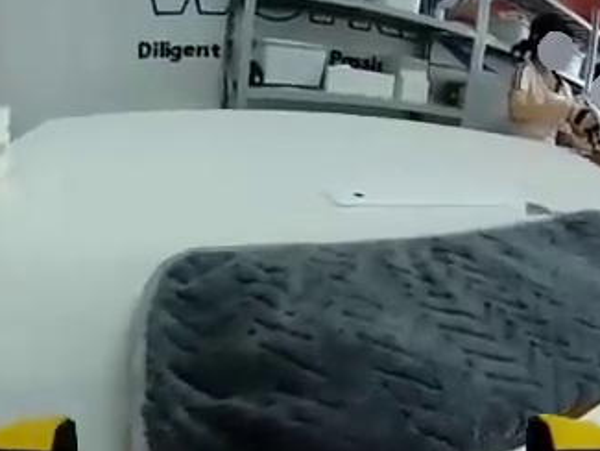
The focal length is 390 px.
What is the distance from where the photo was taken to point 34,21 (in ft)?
5.775

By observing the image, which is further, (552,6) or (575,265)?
(552,6)

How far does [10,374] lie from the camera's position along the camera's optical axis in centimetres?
13.4

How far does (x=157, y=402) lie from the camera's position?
13.0 cm

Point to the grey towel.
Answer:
[403,355]

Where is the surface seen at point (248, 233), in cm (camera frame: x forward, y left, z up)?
(29.3, 3.9, -0.6)

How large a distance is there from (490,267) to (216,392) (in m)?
0.202

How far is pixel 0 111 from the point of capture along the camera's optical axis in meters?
0.354

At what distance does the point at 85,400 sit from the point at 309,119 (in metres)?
0.793

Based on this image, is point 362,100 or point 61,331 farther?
point 362,100

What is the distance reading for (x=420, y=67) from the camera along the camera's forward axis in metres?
2.523

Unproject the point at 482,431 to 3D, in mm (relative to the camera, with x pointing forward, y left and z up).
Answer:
(131, -75, -83)

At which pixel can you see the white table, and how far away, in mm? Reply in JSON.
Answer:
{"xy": [255, 176], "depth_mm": 427}

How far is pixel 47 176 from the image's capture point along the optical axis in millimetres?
390

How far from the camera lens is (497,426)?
5.22 inches

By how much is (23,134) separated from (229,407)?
267.8cm

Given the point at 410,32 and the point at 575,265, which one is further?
the point at 410,32

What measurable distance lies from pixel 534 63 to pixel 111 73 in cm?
236.3

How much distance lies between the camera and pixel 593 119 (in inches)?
45.52
